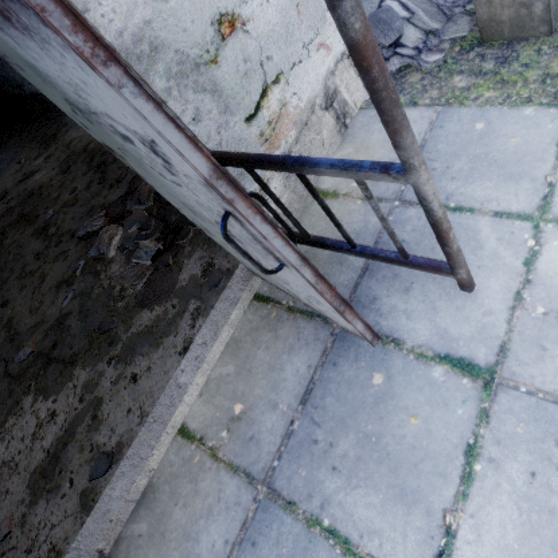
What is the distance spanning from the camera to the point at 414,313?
2.57 m

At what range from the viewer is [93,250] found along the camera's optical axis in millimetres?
4508

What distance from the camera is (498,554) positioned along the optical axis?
6.17ft

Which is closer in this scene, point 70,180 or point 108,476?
point 108,476

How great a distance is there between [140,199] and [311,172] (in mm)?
2936

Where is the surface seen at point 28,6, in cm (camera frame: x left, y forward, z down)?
(55, 97, -61)

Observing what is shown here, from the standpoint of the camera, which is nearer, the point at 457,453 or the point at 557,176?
the point at 457,453

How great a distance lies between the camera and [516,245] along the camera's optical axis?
7.88ft

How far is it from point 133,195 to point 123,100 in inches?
148

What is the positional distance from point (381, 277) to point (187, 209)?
1300 millimetres

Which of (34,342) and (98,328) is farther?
(34,342)

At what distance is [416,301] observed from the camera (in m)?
2.60

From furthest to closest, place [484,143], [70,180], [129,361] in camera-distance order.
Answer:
[70,180] → [129,361] → [484,143]

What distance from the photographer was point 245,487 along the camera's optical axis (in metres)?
2.67

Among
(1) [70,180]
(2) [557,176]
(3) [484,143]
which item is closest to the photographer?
(2) [557,176]

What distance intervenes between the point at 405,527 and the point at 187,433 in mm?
1523

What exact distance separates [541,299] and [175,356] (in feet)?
8.08

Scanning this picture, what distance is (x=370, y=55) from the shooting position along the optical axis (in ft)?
4.05

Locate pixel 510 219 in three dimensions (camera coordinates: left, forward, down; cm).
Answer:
(-145, 250, -37)

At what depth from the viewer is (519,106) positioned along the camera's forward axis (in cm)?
284

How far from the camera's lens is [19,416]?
394 centimetres

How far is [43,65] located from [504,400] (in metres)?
2.40

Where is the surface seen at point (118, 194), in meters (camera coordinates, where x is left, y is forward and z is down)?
(1.77, 5.07, -0.99)
